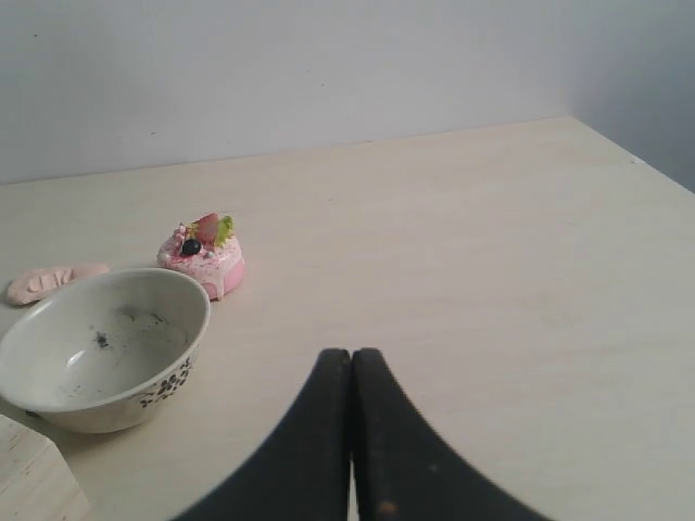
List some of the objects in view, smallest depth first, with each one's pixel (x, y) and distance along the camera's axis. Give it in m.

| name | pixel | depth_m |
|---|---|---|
| white bowl | [102, 353] | 0.371 |
| pink cake | [206, 250] | 0.421 |
| pink bread | [34, 284] | 0.451 |

